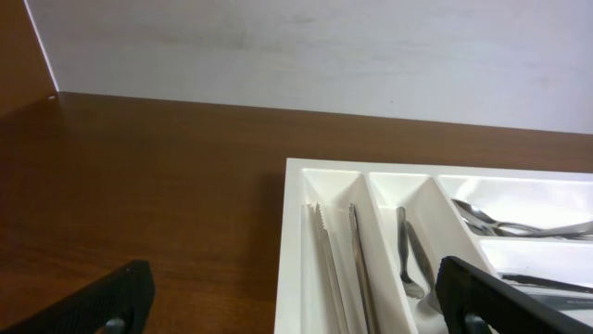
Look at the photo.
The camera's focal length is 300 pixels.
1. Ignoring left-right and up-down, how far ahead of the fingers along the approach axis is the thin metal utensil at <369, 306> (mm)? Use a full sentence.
Along where the gripper points, the separation between its tips and the thin metal utensil at <369, 306> is 109 millimeters.
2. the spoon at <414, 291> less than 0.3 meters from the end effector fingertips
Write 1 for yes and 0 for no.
1
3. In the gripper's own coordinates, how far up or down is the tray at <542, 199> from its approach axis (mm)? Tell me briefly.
The gripper should go 124 millimeters down.
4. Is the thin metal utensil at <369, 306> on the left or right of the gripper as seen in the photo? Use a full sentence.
The lateral correction needed for the thin metal utensil at <369, 306> is to the right.
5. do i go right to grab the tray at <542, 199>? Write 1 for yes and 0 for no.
1
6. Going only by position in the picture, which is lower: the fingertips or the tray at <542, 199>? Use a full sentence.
The fingertips are lower in the picture.
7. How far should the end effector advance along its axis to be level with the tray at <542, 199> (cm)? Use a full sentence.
Along the gripper's pointing direction, the tray at <542, 199> lies ahead of the fingertips by 24 centimeters.
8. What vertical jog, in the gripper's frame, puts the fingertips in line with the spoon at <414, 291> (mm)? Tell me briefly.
Go 142 millimeters down.
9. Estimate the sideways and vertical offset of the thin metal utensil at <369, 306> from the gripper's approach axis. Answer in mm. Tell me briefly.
It's 63 millimeters right and 149 millimeters down.
